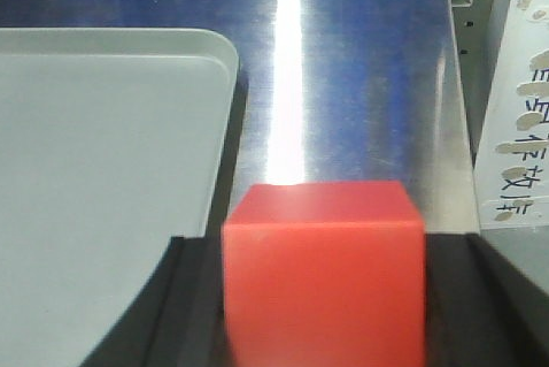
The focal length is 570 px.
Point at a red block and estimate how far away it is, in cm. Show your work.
Pixel: (325, 289)
Endpoints: (224, 297), (425, 297)
Apparent size = 425 - 224 = 201 px
Physical size: about 3.3 cm
Depth = focal length * physical size / apparent size = 570 * 3.3 / 201 = 9.4 cm
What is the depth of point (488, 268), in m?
0.10
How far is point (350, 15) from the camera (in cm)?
40.1
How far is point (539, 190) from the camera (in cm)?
104.8
